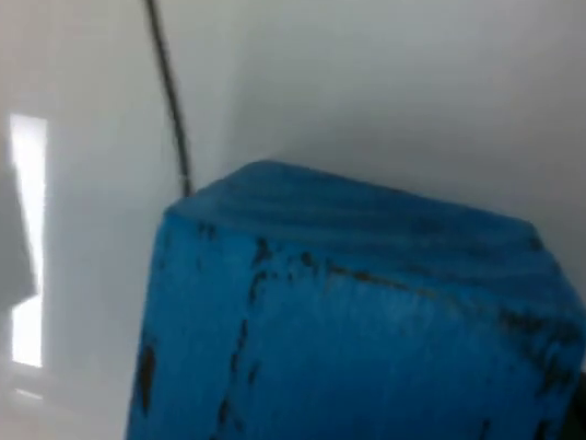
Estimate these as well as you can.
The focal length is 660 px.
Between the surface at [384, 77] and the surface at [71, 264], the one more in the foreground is the surface at [384, 77].
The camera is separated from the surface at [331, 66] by 0.12 metres.
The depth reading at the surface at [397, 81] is 0.12 metres.
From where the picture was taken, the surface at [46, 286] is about 0.14 metres away.
